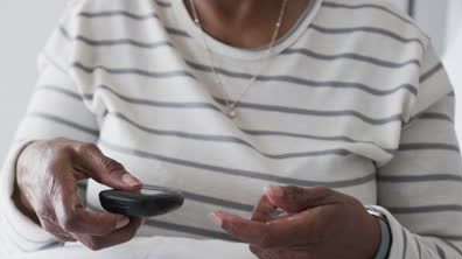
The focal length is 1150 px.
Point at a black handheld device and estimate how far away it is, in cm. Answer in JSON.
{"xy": [141, 201], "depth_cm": 104.3}
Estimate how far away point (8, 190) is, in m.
1.231
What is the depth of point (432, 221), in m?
1.326
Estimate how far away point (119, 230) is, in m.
1.088
